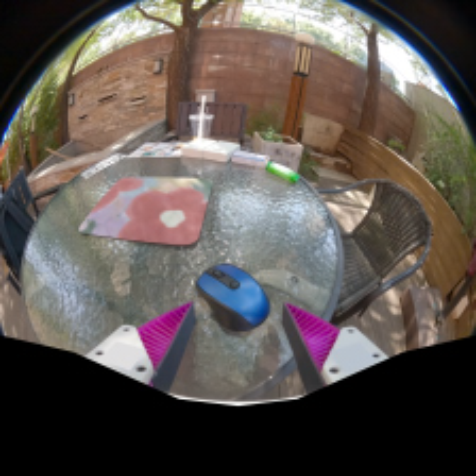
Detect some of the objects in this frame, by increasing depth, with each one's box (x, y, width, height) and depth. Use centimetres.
blue computer mouse: [196, 264, 74, 68], 18.7 cm
floral mouse pad: [79, 176, 131, 68], 32.1 cm
green tube: [266, 162, 34, 21], 47.1 cm
white box: [183, 138, 57, 24], 50.8 cm
black wicker chair: [319, 178, 112, 147], 63.0 cm
stone planter: [253, 132, 51, 40], 161.6 cm
stone planter: [302, 115, 42, 40], 287.2 cm

